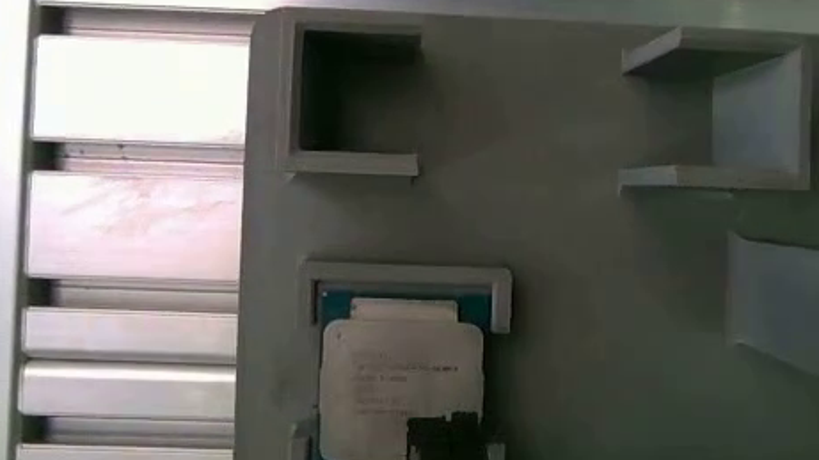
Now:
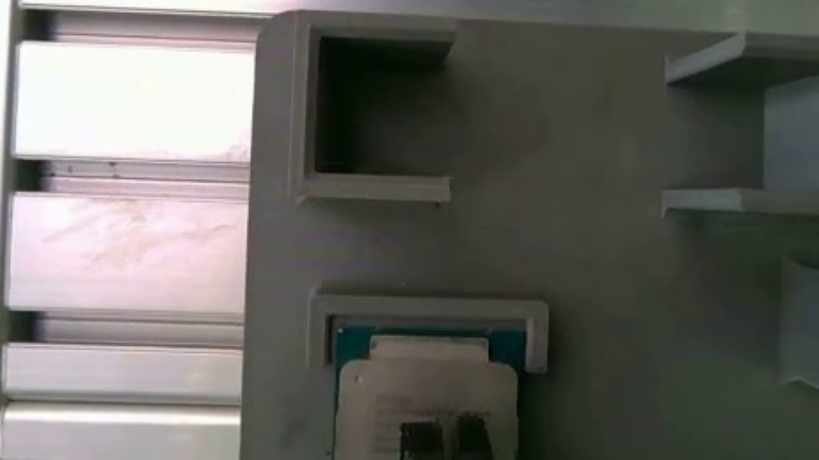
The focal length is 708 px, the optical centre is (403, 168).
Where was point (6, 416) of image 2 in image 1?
[25, 373]
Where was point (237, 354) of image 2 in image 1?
[232, 317]
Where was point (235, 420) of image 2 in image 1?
[230, 377]
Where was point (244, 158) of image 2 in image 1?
[239, 141]
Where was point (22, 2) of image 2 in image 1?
[39, 0]
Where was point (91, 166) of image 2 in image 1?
[101, 147]
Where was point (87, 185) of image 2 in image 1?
[98, 165]
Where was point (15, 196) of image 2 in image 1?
[33, 175]
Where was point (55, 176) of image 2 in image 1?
[69, 157]
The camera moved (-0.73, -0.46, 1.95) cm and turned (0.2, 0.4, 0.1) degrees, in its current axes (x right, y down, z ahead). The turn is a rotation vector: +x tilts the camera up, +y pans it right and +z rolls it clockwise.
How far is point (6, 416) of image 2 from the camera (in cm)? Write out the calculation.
In image 1: (25, 373)
Lens distortion: small
With the camera's turn undone = (25, 373) rotated by (-0.2, -0.4, -0.1) degrees = (19, 377)
Disparity in y = 377 − 416 = -39 px
Pixels from centre = 377 − 168 = 209 px
Depth = (focal length × move down − pixels from centre × move ahead) / disparity = (708 × (-0.46) − 209 × 1.95) / (-39) = (-325.68 − 407.55) / (-39) = -733.23 / (-39) = 18.8 cm
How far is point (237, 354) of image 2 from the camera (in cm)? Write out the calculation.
In image 1: (232, 317)
Lens distortion: small
With the camera's turn undone = (232, 317) rotated by (-0.2, -0.4, -0.1) degrees = (227, 320)
Disparity in y = 320 − 354 = -34 px
Pixels from centre = 320 − 168 = 152 px
Depth = (focal length × move down − pixels from centre × move ahead) / disparity = (708 × (-0.46) − 152 × 1.95) / (-34) = (-325.68 − 296.4) / (-34) = -622.08 / (-34) = 18.3 cm
